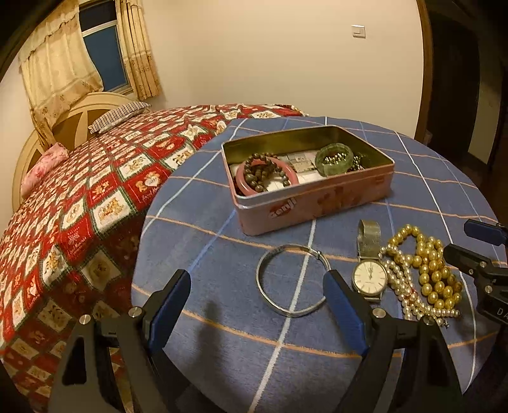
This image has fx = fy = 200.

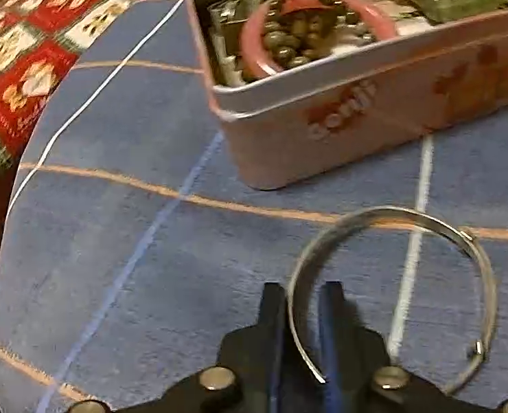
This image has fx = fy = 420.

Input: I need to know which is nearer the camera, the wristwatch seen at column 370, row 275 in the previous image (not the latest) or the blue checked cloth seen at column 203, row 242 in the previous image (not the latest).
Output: wristwatch
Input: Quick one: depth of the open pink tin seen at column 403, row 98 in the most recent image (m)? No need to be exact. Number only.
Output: 0.14
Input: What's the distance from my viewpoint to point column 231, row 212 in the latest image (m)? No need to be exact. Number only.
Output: 0.16
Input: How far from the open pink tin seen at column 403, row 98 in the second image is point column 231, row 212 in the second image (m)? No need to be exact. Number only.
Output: 0.08
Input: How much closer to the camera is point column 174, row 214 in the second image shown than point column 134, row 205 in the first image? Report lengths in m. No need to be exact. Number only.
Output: 0.14
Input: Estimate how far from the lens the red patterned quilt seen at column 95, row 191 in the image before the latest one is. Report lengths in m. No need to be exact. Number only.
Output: 0.33
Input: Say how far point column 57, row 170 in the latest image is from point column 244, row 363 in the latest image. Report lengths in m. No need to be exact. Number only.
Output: 0.15
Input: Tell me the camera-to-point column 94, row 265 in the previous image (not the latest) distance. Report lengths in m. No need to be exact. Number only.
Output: 0.27
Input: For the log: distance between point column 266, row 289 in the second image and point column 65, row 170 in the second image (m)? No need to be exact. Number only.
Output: 0.13
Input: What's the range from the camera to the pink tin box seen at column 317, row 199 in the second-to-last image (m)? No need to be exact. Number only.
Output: 0.19
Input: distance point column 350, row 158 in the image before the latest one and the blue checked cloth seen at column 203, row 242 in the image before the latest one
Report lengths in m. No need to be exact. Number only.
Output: 0.22
